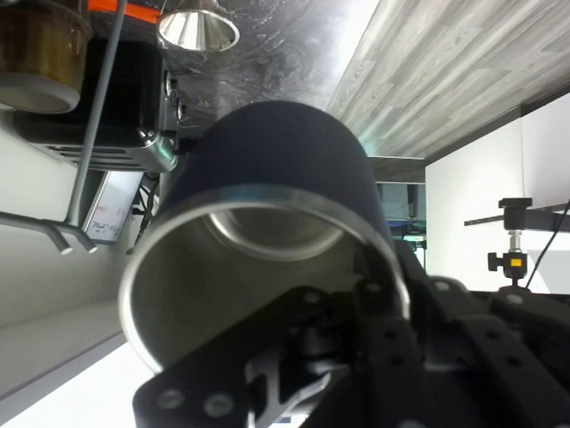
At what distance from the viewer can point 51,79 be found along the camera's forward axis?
1.643 feet

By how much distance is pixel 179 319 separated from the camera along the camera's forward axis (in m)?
0.17

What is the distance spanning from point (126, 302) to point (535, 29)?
2914 millimetres

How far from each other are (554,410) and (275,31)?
30.24 inches

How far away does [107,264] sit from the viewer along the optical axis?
1.29 meters

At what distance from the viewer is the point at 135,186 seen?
4.589 ft

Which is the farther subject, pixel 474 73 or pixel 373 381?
pixel 474 73

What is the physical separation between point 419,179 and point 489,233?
6.231 feet

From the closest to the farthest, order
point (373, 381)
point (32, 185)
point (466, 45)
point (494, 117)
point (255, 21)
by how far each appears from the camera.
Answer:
point (373, 381) → point (255, 21) → point (32, 185) → point (466, 45) → point (494, 117)

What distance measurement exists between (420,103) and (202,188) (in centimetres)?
385.5

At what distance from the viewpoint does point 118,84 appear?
31.06 inches

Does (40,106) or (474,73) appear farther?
(474,73)

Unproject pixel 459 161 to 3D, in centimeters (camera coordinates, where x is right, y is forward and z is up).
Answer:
(183.9, 451.4, 54.8)

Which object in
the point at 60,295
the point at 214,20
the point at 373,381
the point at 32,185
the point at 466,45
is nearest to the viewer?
the point at 373,381

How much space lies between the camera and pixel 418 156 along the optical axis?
5.50 meters

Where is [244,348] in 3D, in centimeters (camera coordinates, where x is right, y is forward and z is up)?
(-0.9, 9.9, -3.0)

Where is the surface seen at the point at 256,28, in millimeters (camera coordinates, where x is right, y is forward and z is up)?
(-47, 742, 313)

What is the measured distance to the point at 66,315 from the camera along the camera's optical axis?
0.96 meters

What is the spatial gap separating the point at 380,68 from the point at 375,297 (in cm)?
321.9

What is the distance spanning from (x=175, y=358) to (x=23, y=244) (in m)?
0.82

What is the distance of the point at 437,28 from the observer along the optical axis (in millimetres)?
2489

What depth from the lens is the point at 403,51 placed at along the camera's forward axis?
9.157 feet

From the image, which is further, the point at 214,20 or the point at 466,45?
the point at 466,45
